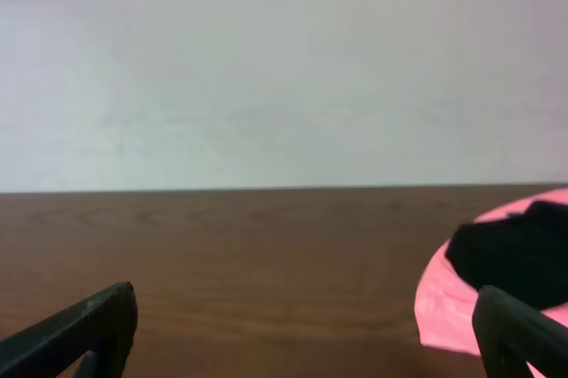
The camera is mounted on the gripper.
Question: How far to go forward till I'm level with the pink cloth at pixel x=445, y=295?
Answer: Approximately 21.3 centimeters

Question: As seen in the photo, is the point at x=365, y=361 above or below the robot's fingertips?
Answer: Below

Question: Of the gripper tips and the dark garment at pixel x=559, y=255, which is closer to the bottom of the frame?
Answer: The gripper tips

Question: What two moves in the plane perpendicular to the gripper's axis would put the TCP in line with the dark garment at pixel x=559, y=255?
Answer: 29.4 centimeters right / 16.5 centimeters down

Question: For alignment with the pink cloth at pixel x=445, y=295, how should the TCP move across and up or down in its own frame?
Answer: 14.9 centimeters right / 18.6 centimeters down

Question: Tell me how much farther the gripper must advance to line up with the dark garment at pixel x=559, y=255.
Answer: Approximately 25.6 centimeters

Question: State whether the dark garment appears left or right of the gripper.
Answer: Right

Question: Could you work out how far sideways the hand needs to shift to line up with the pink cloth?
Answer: 14.9 centimeters right

